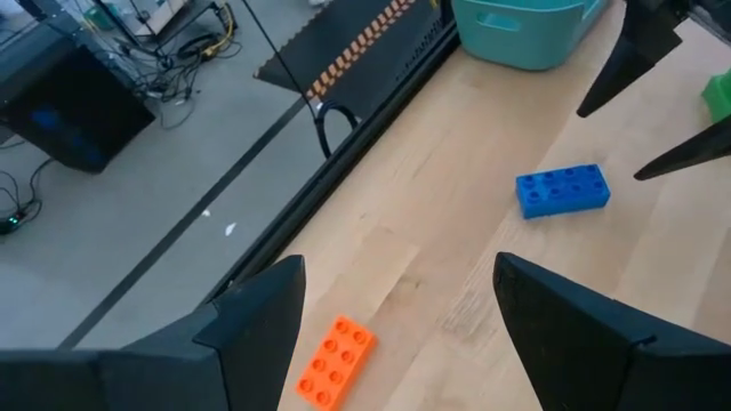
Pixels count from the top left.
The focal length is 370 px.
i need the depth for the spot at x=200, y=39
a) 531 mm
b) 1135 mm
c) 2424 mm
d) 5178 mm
c)
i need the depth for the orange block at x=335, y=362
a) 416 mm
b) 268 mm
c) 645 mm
b)
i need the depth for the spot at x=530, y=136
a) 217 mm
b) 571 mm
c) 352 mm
c)
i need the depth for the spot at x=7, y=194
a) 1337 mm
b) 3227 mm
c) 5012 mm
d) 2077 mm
d)
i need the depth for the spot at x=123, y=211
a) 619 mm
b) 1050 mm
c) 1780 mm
c)
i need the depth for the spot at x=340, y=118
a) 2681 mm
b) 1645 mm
b)
